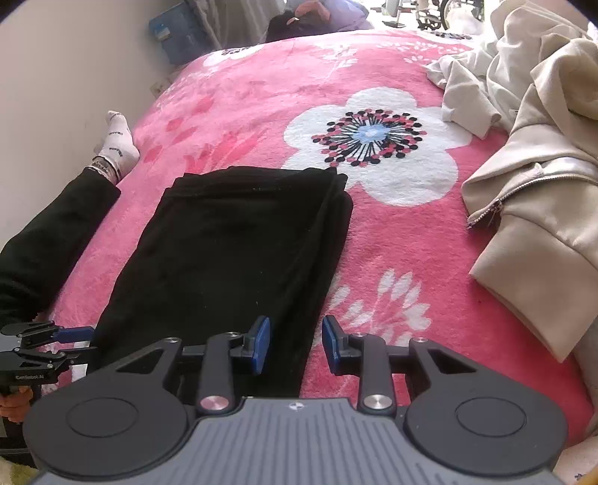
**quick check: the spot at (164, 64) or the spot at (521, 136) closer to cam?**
The spot at (521, 136).

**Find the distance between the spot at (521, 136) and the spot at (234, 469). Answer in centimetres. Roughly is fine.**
34 cm.

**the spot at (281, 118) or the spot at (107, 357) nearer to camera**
The spot at (107, 357).

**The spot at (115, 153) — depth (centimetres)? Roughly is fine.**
44 cm.

